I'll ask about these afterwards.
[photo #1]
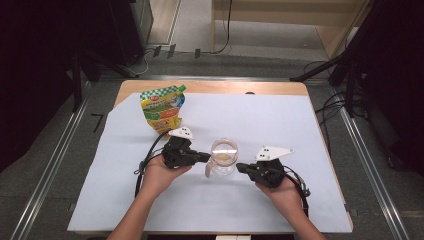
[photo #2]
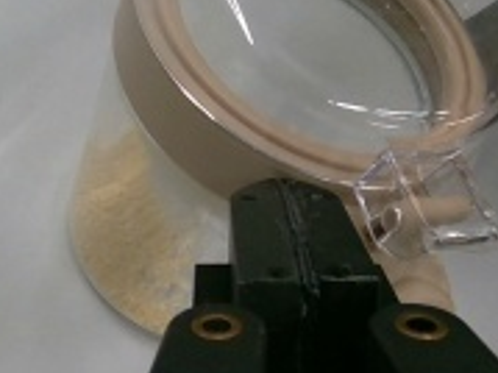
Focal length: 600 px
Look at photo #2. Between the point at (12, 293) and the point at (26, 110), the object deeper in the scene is the point at (26, 110).
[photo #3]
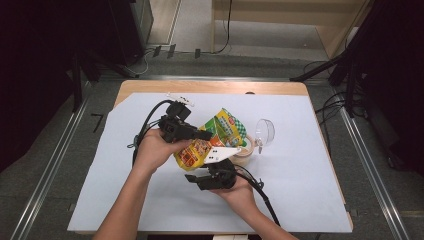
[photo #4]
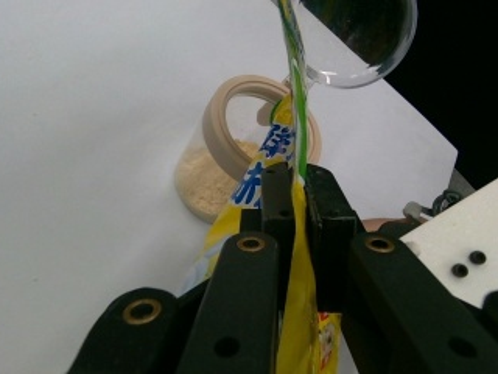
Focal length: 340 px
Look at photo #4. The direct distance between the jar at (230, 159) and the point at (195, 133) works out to 11.2 centimeters.
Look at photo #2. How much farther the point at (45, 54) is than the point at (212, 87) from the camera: 10.6 centimeters.
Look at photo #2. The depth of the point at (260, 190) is 10.5 centimeters.
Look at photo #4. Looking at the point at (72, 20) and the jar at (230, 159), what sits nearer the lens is the jar at (230, 159).
